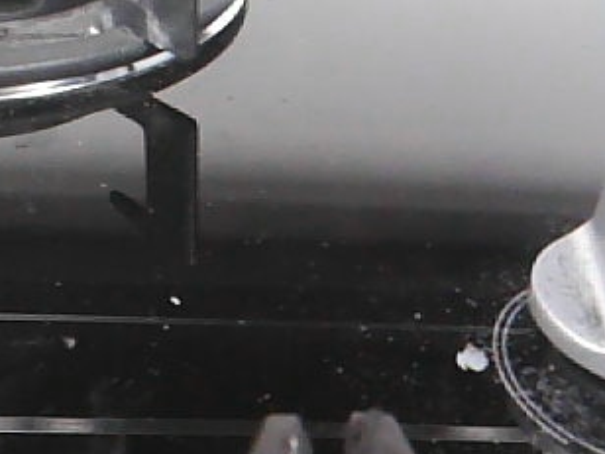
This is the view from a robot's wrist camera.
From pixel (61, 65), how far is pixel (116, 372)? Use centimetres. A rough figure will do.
Approximately 11 cm.
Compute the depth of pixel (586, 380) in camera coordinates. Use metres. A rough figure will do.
About 0.19 m from the camera.
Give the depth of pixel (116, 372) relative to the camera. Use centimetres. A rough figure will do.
19 cm or so.
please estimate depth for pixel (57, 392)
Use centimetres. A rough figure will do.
Close to 19 cm.
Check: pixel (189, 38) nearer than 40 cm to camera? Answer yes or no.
Yes
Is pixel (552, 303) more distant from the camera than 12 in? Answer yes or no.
No
